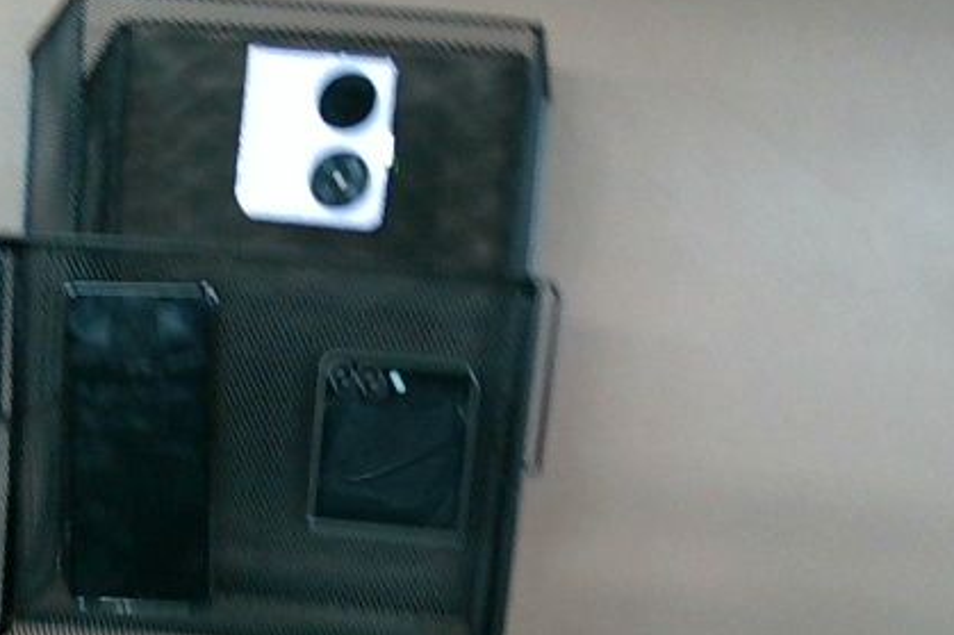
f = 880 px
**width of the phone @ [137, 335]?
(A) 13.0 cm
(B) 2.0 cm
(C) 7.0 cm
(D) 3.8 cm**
C

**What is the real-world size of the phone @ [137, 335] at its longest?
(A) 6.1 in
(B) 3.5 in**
A

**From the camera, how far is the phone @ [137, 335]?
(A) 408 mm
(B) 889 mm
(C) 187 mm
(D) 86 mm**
A

